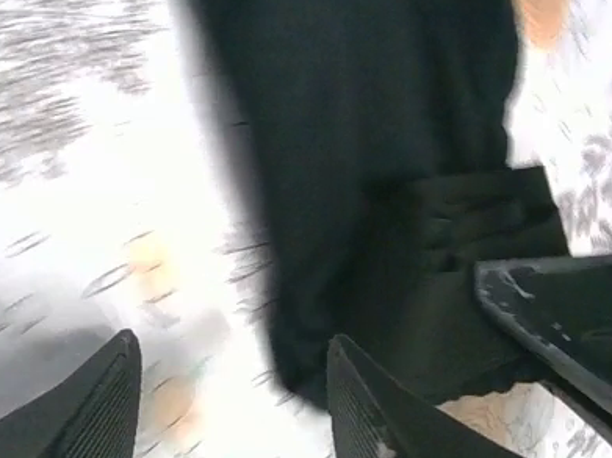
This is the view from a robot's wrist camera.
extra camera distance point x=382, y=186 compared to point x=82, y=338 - 0.065 m.
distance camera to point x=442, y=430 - 0.094 m.
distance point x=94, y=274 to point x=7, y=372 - 0.028 m.
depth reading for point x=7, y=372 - 0.131 m.
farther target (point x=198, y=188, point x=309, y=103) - Point x=309, y=103.
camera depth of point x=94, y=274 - 0.145 m.
